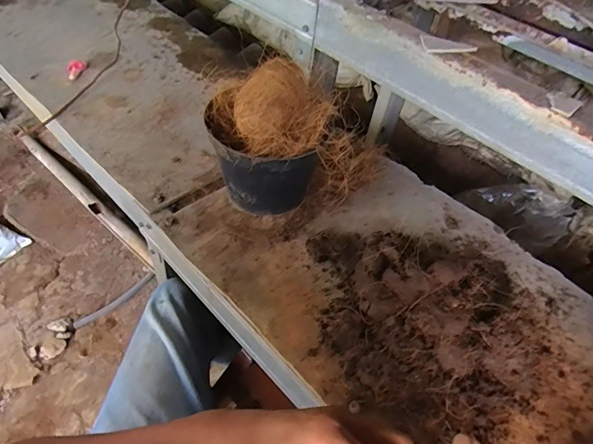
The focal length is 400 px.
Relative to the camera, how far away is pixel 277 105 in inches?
19.21

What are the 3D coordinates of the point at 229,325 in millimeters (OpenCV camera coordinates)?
(-93, 144, 559)

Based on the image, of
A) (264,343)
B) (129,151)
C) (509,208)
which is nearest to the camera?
(264,343)

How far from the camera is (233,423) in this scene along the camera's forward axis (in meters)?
0.270

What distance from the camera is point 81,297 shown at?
3.843ft

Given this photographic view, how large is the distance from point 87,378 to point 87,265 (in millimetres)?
356

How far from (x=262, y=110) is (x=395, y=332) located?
309 mm

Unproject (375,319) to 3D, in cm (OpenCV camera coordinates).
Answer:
(9.7, 11.9, 49.4)

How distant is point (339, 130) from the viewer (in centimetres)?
53.0

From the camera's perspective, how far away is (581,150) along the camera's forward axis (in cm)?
42.2

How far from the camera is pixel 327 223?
23.87 inches

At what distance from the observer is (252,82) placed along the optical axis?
50.0cm

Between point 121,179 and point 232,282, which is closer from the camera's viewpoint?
point 232,282

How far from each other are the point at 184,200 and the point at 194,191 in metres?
0.023

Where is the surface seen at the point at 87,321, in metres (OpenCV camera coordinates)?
(-0.574, 0.273, 1.107)

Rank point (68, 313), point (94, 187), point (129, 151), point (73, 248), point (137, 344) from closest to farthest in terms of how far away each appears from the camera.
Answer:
point (137, 344), point (129, 151), point (68, 313), point (73, 248), point (94, 187)

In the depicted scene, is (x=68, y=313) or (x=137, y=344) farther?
(x=68, y=313)

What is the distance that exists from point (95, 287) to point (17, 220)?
0.462 m

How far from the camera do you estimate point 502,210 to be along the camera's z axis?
0.951 meters

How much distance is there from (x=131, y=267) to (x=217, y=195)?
0.730 m

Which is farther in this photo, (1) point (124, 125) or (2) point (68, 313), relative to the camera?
(2) point (68, 313)

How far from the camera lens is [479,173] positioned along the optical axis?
3.434 ft

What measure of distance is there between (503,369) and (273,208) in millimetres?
354
